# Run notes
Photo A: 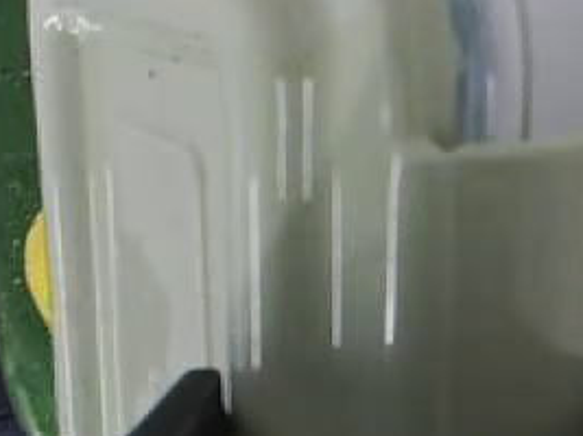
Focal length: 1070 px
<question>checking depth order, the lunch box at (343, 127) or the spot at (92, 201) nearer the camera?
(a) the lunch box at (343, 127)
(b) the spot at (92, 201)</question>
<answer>a</answer>
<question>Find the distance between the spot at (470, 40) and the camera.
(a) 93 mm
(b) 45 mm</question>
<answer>a</answer>
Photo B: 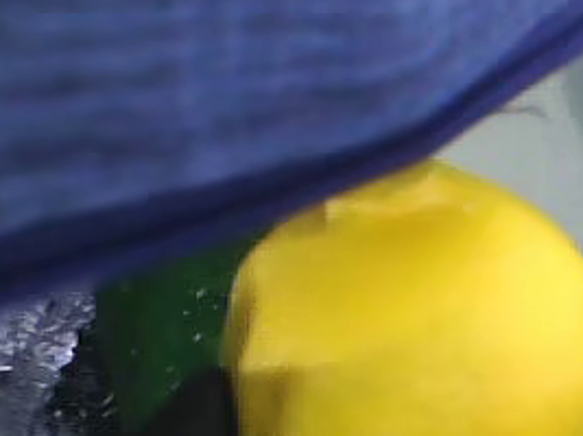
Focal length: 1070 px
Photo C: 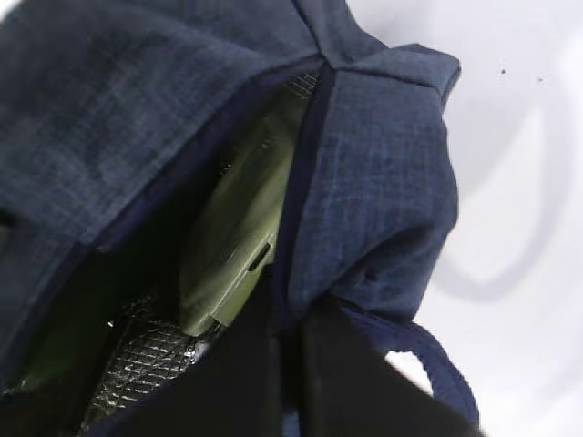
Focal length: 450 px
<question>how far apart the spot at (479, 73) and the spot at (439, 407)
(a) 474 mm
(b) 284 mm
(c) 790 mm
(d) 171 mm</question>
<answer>b</answer>
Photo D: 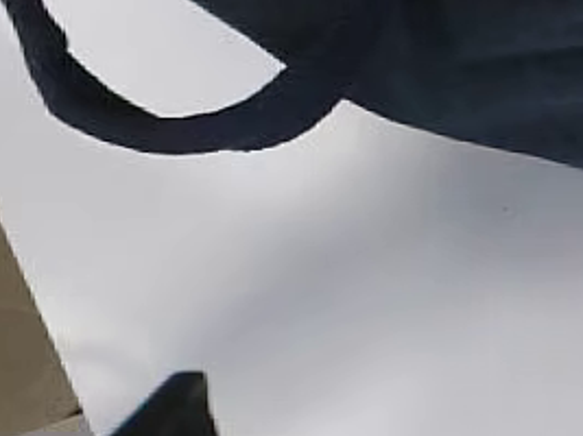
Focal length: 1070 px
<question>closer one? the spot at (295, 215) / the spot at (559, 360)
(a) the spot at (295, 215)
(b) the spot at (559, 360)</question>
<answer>b</answer>
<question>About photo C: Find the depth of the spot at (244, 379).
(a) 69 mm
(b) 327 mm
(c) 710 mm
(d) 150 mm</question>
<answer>a</answer>
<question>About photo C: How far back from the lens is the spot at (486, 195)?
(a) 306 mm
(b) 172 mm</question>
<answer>a</answer>
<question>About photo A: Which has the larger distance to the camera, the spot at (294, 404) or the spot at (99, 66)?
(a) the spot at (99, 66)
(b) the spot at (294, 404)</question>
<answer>a</answer>
